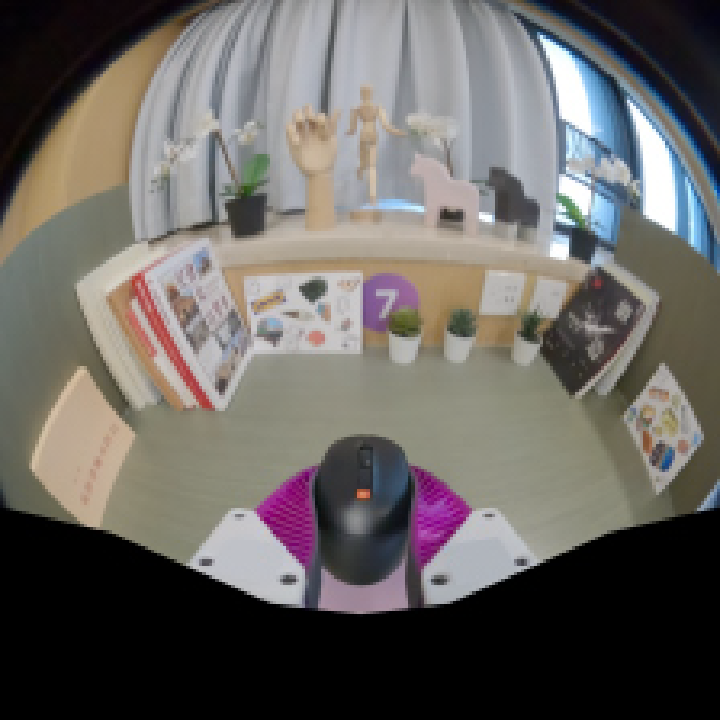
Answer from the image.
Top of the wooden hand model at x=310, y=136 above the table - 16.8 inches.
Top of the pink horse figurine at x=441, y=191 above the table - 13.6 inches.
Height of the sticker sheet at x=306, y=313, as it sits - 5.5 inches.
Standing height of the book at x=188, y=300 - 9.2 inches.
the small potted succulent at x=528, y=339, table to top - 4.1 inches.
